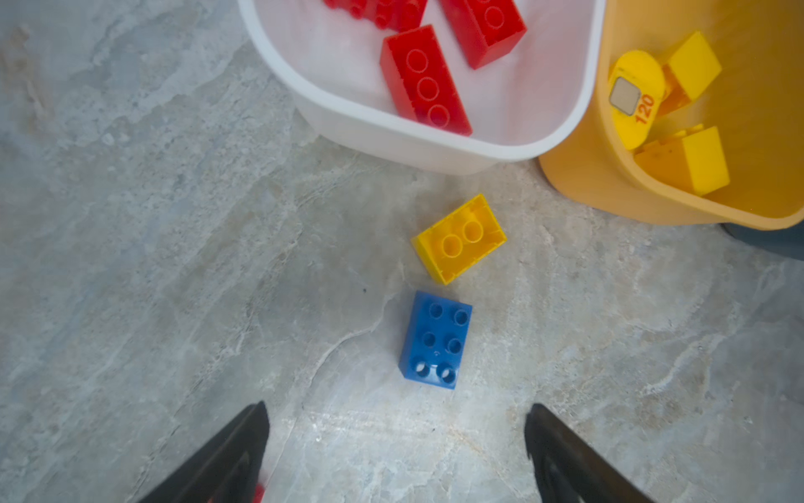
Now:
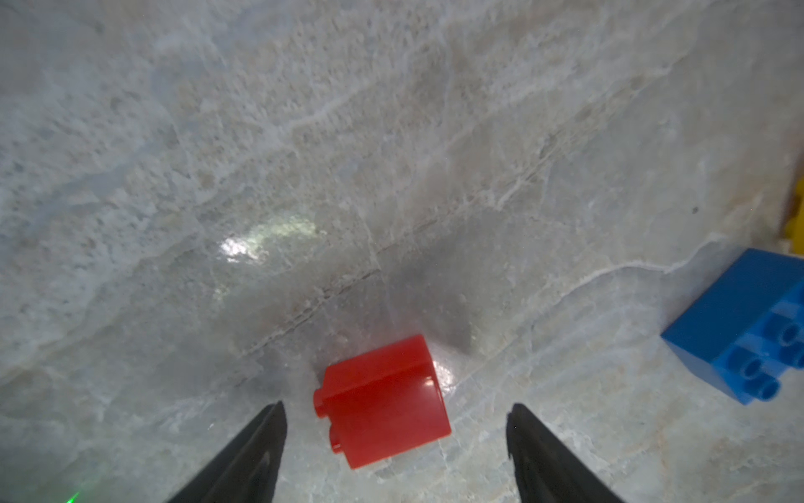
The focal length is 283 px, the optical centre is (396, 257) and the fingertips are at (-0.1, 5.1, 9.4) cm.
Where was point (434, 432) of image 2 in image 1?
out of view
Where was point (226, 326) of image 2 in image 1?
out of view
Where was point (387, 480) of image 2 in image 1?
out of view
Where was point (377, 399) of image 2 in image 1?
out of view
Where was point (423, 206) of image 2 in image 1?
[190, 376]
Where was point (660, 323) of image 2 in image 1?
[392, 359]
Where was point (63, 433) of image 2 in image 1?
out of view
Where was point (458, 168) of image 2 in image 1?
[201, 346]
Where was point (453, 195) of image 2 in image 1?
[206, 361]
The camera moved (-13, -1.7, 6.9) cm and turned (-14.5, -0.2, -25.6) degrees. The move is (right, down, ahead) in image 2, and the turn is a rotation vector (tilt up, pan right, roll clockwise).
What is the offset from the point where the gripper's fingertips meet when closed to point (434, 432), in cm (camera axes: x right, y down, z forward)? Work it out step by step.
Same point in image 1: out of view, so can't triangulate
Depth by eye ≈ 10.1 cm
Right of the camera ≈ 1.4 cm
Down from the camera ≈ 5.8 cm
Offset = (right, down, depth) - fingertips = (1.4, 5.8, 10.1) - (-0.1, 5.1, 9.4) = (1.5, 0.7, 0.7) cm
Is that point where the fingertips would close? yes
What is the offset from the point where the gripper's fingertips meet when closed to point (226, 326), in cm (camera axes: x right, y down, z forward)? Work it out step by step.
Same point in image 1: out of view, so can't triangulate
Depth by eye ≈ 9.6 cm
Right of the camera ≈ -5.8 cm
Down from the camera ≈ 2.2 cm
Offset = (right, down, depth) - fingertips = (-5.8, 2.2, 9.6) - (-0.1, 5.1, 9.4) = (-5.7, -2.9, 0.2) cm
Is that point where the fingertips would close? no
